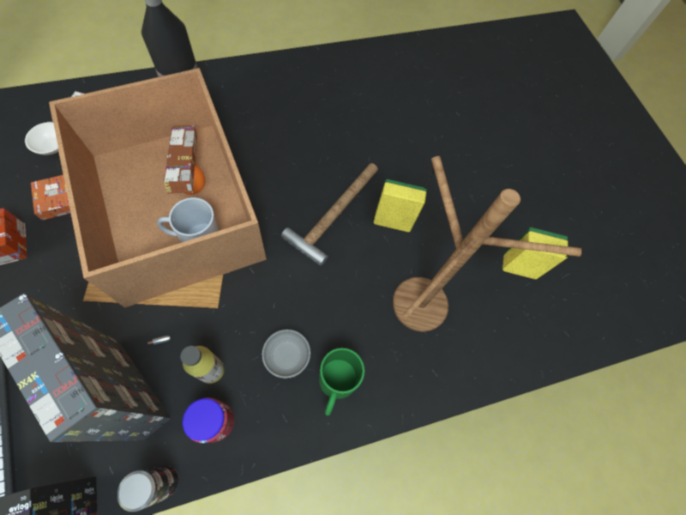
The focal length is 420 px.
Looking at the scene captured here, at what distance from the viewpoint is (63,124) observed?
84.0 cm

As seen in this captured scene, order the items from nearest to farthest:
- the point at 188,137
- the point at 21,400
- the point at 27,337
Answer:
the point at 27,337, the point at 21,400, the point at 188,137

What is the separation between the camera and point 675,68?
7.240ft

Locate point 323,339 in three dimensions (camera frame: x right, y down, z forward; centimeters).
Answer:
(-4.0, 16.8, 85.3)

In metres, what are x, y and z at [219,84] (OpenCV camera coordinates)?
(-0.326, -0.457, 1.099)

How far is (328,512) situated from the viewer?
4.185 feet

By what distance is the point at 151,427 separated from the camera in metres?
0.723

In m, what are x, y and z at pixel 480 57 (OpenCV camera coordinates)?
(0.404, -0.587, 1.219)

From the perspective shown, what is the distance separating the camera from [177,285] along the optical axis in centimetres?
85.1

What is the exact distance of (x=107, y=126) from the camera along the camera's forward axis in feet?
3.023

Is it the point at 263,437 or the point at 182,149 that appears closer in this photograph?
the point at 263,437

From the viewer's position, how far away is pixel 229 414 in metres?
0.732

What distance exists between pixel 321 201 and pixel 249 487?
0.927 meters

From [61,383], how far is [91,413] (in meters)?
0.053

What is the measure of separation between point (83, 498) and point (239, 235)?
49.7 cm

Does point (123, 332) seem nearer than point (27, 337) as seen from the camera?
No

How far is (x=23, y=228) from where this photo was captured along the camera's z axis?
2.919 ft

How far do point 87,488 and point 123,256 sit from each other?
1.430ft

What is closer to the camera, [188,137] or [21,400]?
[21,400]

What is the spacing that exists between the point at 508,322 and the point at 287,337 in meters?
0.475

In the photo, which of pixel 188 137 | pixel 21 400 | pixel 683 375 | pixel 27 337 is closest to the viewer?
pixel 27 337

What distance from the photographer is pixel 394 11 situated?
2209 millimetres

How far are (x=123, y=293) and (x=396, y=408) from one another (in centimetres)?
57.0
